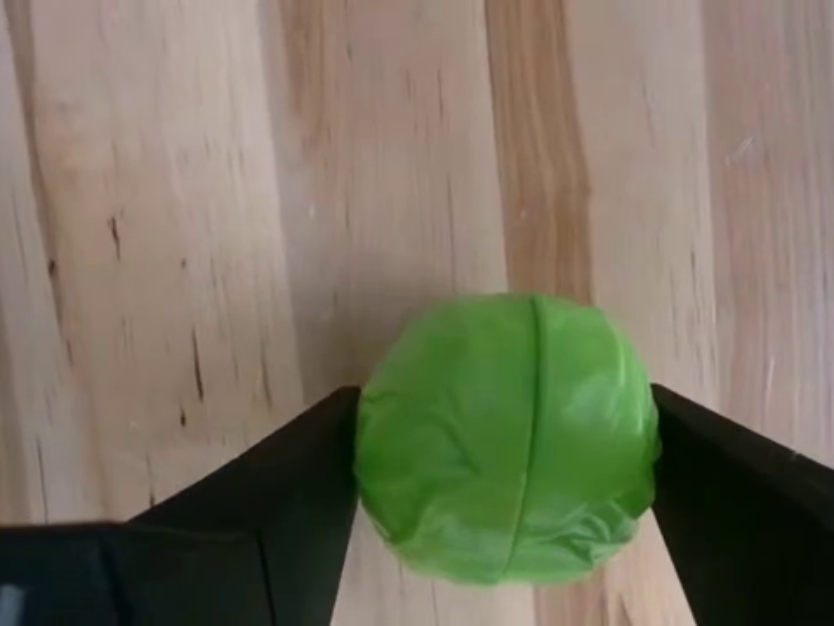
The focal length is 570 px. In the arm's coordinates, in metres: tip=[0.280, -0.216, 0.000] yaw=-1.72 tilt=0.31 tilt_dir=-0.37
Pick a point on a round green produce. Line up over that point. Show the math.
Round green produce: at (506, 433)
Where the gripper would land: (505, 409)
Error right in the image: about -0.004 m
Error up in the image: about 0.002 m
Image right, in the arm's axes = (cos(yaw), sin(yaw)) = (cos(-1.72), sin(-1.72)) = (-0.149, -0.989)
Image up, in the arm's axes = (-sin(yaw), cos(yaw)) = (0.989, -0.149)
Move = error right * image right + error up * image up = -0.004 * (-0.149, -0.989) + 0.002 * (0.989, -0.149) = (0.003, 0.004) m
Target = tip + move = (0.280, -0.216) + (0.003, 0.004) = (0.283, -0.212) m
Distance to move = sqrt(0.003^2 + 0.004^2) = 0.005 m
Lined up before the move (within 0.02 m)? 0.005 < 0.02, so yes
